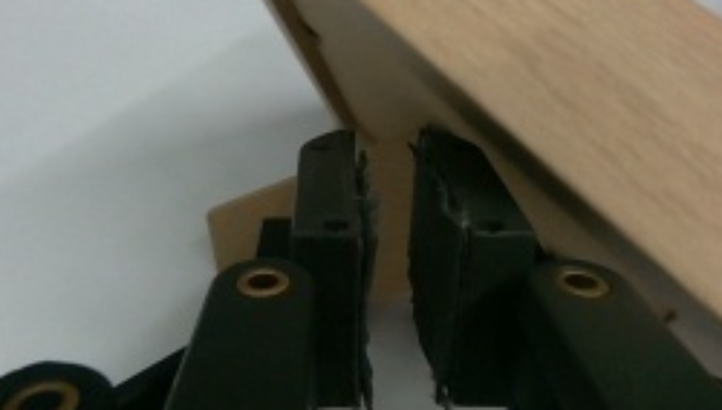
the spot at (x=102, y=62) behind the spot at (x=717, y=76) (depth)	5.9in
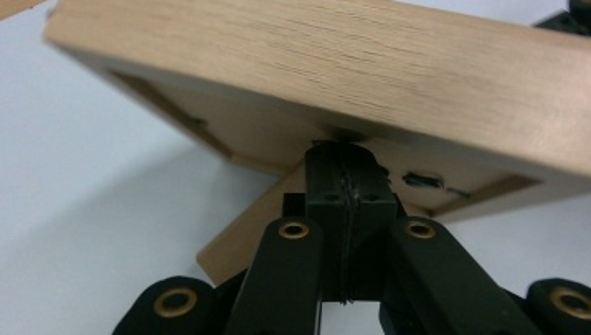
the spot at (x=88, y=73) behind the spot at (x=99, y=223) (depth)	2.4in
